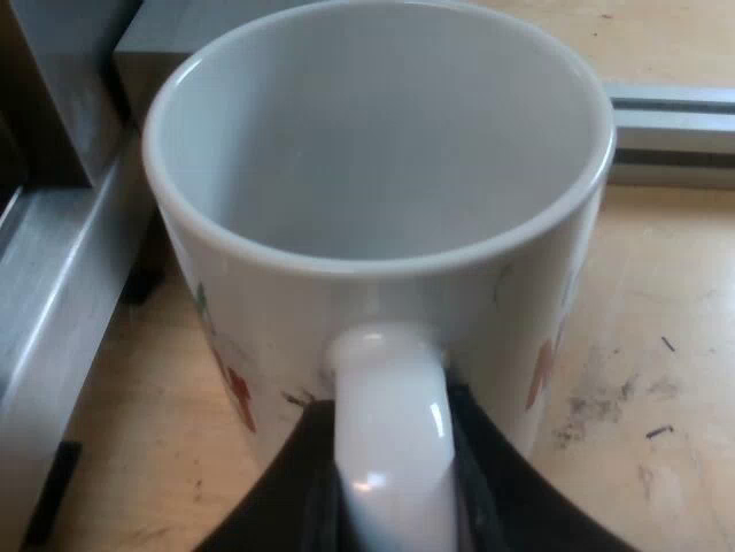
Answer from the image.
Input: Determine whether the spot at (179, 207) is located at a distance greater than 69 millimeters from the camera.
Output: Yep
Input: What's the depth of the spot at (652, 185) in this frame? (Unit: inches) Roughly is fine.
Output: Approximately 12 inches.
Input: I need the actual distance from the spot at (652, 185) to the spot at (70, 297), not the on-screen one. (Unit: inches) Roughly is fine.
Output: That's roughly 9 inches.
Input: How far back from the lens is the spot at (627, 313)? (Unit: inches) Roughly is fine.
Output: The spot at (627, 313) sits about 10 inches away.
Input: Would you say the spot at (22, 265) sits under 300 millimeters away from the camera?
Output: Yep
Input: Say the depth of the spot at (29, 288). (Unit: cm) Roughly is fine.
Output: Roughly 21 centimeters from the viewpoint.
